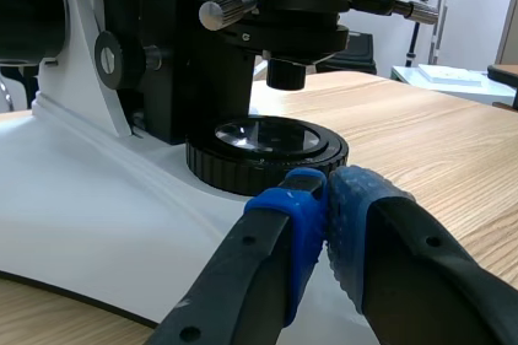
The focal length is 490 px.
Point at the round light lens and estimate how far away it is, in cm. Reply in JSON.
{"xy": [266, 144], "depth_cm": 18.4}
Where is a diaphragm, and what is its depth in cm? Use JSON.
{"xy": [300, 12], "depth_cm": 17.5}
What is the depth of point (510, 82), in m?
0.984
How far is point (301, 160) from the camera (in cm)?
17.4
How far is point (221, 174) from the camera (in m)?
0.172
